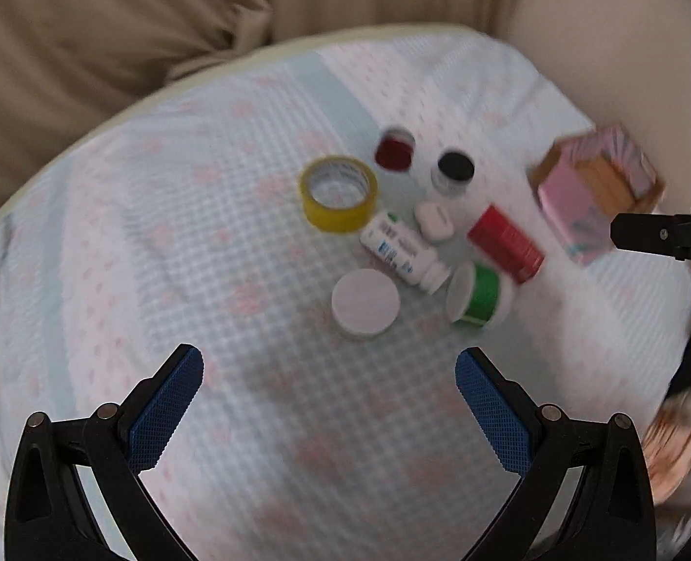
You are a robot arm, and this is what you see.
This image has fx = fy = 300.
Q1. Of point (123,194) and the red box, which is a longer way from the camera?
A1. My answer is point (123,194).

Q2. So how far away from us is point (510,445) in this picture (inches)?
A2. 2.7in, roughly.

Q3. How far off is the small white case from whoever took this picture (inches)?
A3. I'd say 14.2in.

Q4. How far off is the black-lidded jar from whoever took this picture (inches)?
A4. It's roughly 14.2in from the lens.

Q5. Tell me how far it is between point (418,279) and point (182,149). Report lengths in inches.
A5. Just about 16.5in.

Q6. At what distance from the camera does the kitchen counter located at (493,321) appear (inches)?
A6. I can't answer that: there isn't a kitchen counter in the photo.

